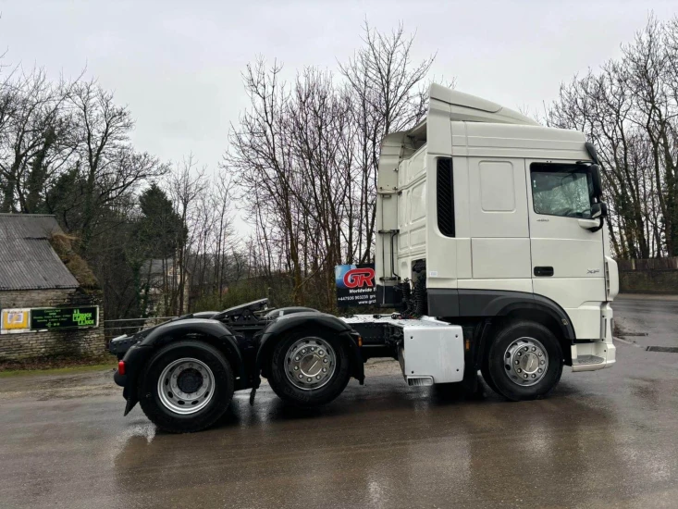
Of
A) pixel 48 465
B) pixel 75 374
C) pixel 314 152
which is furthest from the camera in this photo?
pixel 314 152

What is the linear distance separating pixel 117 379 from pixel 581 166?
241 inches

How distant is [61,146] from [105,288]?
8216 millimetres

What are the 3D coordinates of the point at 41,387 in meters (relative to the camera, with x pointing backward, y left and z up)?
(-9.89, 5.34, -2.38)

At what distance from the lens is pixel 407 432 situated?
5.70 metres

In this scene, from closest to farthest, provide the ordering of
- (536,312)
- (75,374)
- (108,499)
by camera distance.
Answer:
(108,499) < (536,312) < (75,374)

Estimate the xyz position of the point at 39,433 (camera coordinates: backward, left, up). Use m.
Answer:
(-6.24, 3.39, -2.02)

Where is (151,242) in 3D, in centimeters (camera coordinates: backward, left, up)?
(-3191, 1086, 67)

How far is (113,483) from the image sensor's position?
4.54 m

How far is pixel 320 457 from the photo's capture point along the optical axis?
5.02 m

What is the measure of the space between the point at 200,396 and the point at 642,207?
135 ft

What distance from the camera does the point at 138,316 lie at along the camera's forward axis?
30719 millimetres

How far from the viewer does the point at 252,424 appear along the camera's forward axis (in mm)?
6285

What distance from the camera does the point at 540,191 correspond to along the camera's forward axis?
274 inches

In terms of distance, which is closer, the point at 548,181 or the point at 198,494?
the point at 198,494

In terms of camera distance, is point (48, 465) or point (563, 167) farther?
point (563, 167)

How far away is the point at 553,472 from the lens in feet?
14.5

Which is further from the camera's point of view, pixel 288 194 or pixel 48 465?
pixel 288 194

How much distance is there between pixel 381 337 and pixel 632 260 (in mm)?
37150

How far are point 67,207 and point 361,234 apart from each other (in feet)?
63.4

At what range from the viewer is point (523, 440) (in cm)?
530

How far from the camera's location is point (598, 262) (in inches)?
275

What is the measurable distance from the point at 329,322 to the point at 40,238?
1517cm
